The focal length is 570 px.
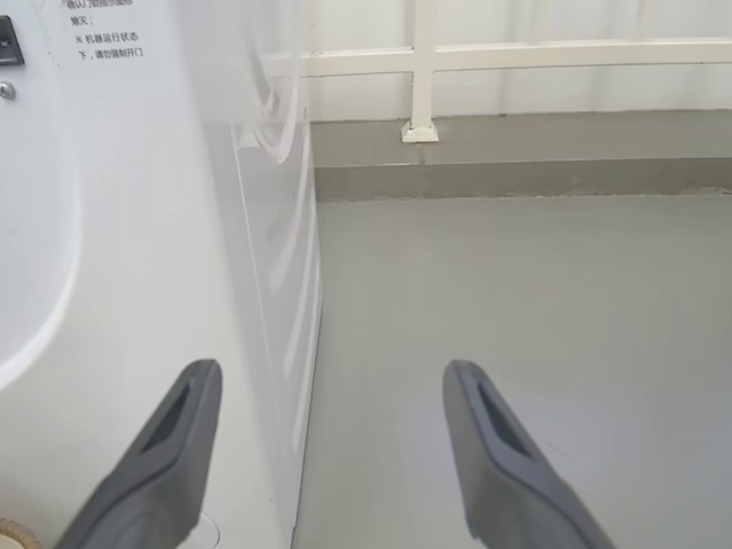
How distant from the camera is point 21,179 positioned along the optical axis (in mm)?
275

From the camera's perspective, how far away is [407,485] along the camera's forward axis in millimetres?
554

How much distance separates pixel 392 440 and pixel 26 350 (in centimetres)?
38.3

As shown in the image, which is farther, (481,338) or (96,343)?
(481,338)

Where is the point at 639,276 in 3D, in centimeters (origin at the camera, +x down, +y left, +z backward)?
(0.4, -38.5, -83.0)

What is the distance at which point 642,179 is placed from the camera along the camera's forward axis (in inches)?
39.79

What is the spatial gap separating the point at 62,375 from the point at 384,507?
329 millimetres

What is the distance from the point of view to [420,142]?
103.4 cm

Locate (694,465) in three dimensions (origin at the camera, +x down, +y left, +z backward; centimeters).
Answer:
(18.6, -31.8, -56.8)

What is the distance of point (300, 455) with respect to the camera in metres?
0.543

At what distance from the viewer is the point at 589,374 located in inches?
26.55

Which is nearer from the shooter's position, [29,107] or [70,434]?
[29,107]

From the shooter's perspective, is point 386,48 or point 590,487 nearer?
point 590,487

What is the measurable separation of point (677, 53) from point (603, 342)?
22.28 inches

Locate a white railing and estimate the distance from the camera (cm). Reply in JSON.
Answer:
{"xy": [613, 56], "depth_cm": 96.8}

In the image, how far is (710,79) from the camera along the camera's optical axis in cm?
111.8

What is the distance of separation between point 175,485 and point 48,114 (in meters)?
0.245

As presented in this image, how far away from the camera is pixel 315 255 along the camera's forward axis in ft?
2.227
